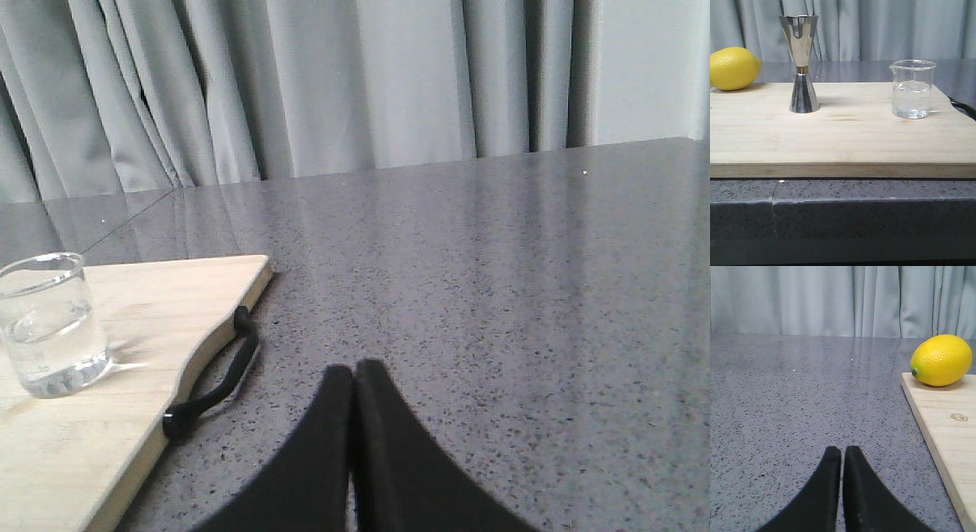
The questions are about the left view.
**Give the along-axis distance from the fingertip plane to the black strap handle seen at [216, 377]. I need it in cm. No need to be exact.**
16 centimetres

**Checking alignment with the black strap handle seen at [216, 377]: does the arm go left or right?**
Left

